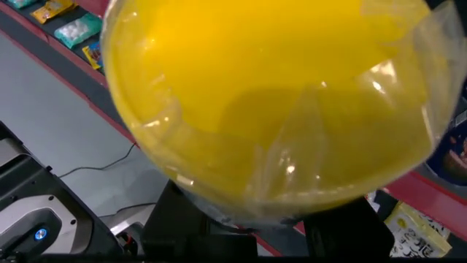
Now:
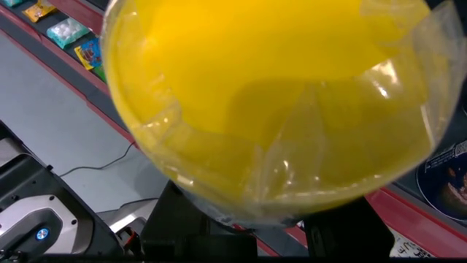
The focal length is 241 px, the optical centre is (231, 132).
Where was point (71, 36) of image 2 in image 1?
[78, 36]
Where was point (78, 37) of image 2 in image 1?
[86, 38]
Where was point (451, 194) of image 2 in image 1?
[452, 161]
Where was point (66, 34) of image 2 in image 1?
[74, 35]
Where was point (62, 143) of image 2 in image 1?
[63, 144]
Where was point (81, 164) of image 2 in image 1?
[82, 165]
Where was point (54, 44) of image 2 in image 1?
[62, 45]
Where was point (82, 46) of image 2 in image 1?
[90, 46]
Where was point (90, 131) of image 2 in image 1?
[92, 132]
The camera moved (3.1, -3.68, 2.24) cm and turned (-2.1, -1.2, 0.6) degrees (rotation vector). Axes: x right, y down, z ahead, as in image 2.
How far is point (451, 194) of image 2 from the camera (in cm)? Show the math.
Same point in image 1: (452, 161)
Lens distortion: small
Without the rotation = (452, 161) rotated by (2.1, 1.2, -0.6) degrees = (461, 150)
Parallax in y = 150 − 194 = -44 px
Pixels from centre = 150 − 132 = 18 px
Depth = (focal length × move down − pixels from centre × move ahead) ÷ parallax = (241 × (-3.68) − 18 × 2.24) ÷ (-44) = (-886.88 − 40.32) ÷ (-44) = -927.2 ÷ (-44) = 21.1 cm
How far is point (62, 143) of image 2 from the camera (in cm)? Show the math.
Same point in image 1: (63, 144)
Lens distortion: small
Without the rotation = (63, 144) rotated by (2.1, 1.2, -0.6) degrees = (71, 137)
Parallax in x = 71 − 62 = 9 px, too small to triangulate
Depth ≈ 130.4 cm
